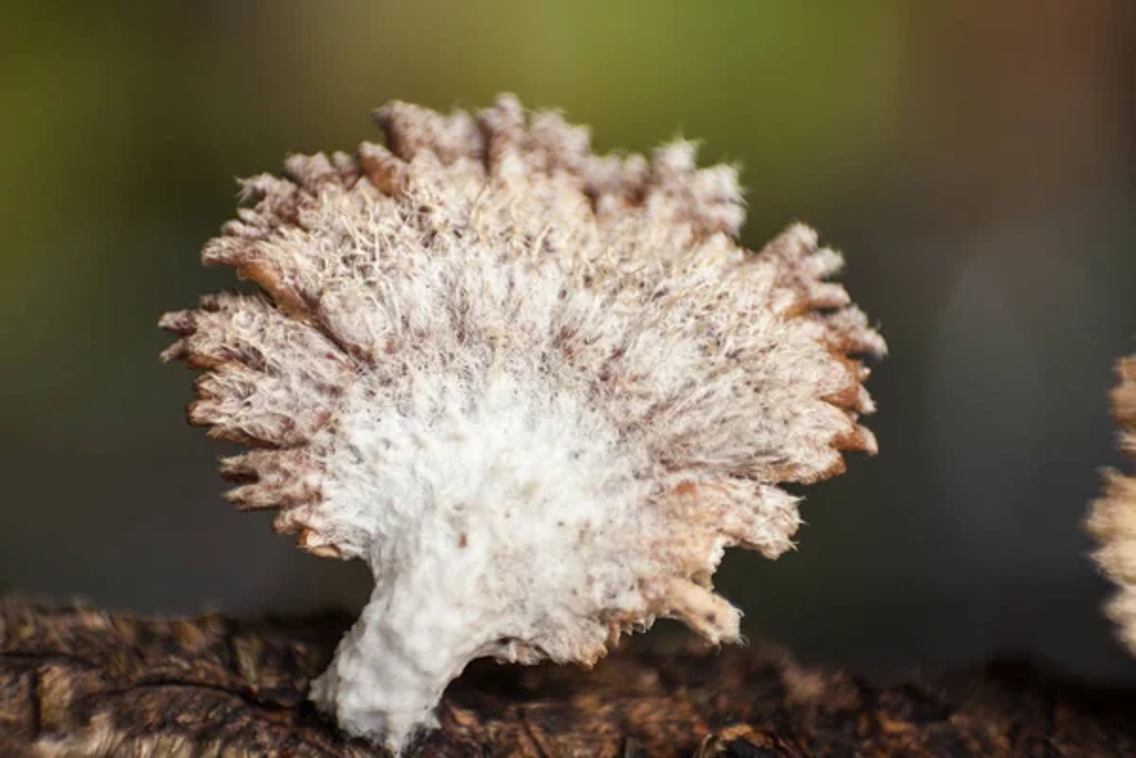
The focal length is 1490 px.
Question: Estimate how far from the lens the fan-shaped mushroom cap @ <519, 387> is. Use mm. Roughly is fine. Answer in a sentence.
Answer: The fan-shaped mushroom cap @ <519, 387> sits about 51 mm away.

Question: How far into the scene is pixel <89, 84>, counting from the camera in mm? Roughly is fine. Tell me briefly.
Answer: Maybe 68 mm.

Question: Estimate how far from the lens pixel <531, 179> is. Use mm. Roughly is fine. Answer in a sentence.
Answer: It's roughly 54 mm from the lens.

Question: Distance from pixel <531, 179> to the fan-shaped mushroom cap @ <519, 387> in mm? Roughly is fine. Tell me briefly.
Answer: Straight line: 8 mm.

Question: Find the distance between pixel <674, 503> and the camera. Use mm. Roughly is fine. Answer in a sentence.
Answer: It's about 51 mm away.

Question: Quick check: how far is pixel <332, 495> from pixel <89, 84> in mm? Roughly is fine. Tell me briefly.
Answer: 28 mm

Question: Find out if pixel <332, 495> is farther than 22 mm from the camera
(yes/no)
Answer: Yes.

